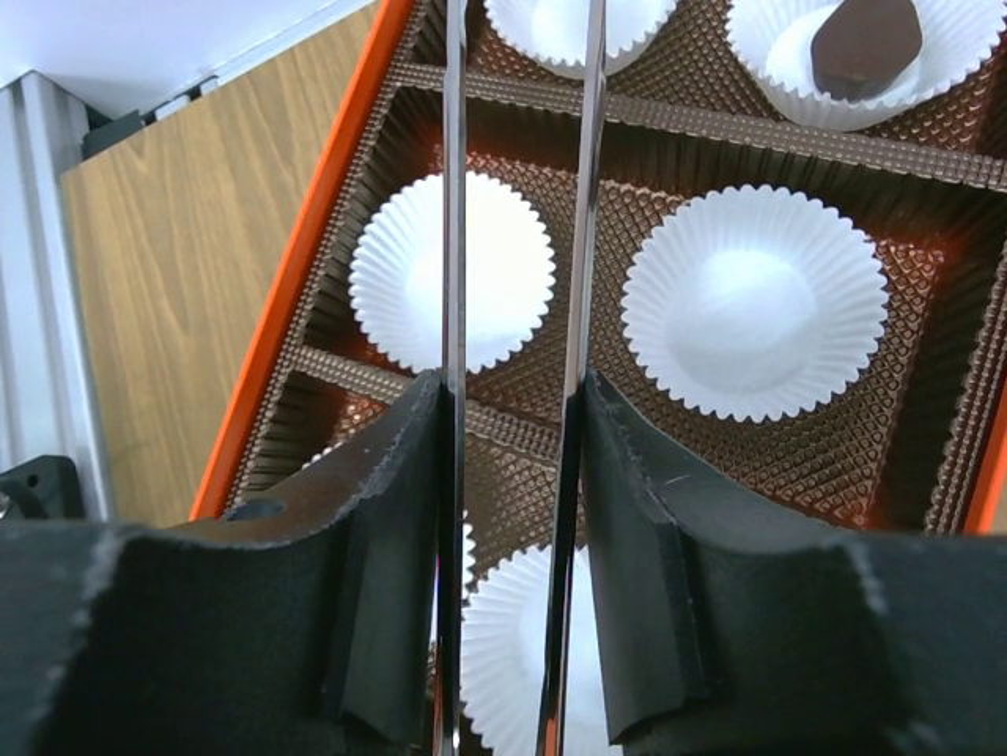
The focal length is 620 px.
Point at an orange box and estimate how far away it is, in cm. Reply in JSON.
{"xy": [315, 237], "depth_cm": 20.1}
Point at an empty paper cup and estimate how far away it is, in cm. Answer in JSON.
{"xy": [754, 303], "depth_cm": 18.0}
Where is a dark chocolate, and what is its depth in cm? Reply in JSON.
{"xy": [866, 38], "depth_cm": 19.3}
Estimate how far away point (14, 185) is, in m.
0.319
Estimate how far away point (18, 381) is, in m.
0.293
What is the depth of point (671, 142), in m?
0.188
